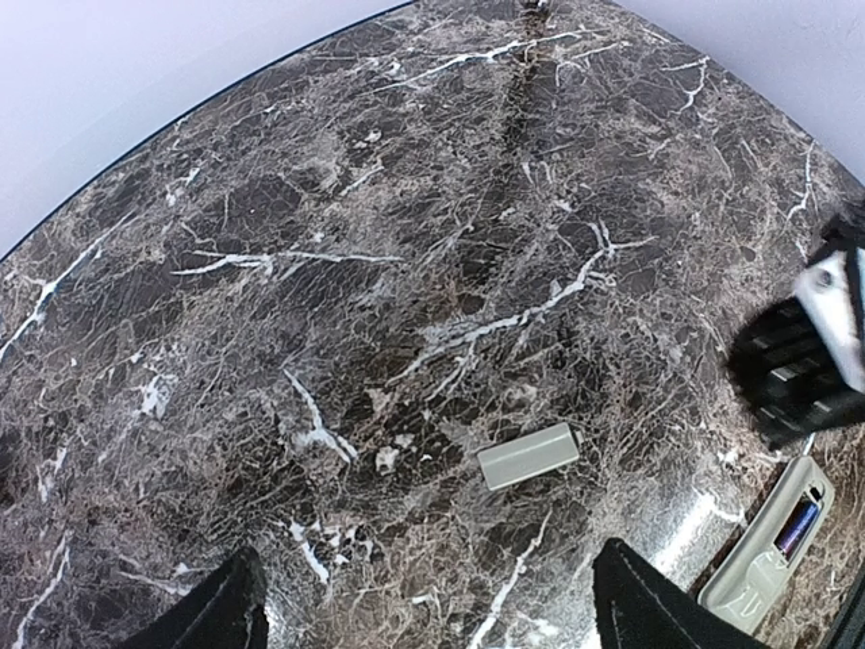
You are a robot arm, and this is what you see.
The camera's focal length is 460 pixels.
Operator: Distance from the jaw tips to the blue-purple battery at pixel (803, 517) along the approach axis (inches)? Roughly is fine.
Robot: 3
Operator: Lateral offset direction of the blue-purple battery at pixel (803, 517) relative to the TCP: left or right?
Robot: right
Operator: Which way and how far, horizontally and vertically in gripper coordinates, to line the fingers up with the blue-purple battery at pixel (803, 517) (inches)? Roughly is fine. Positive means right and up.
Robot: [10, -4]
